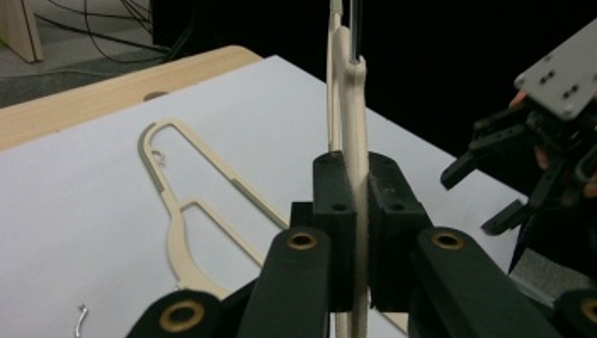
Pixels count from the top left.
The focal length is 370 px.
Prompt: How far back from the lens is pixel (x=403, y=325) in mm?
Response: 346

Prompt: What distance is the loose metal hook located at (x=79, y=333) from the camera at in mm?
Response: 288

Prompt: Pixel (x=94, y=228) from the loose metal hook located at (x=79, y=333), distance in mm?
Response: 98

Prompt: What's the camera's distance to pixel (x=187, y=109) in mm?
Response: 513

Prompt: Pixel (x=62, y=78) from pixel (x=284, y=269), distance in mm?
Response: 1740

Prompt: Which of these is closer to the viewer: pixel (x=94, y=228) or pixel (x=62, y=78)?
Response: pixel (x=94, y=228)

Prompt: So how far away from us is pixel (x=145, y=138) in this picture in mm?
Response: 448

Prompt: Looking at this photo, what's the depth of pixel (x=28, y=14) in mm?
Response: 1415

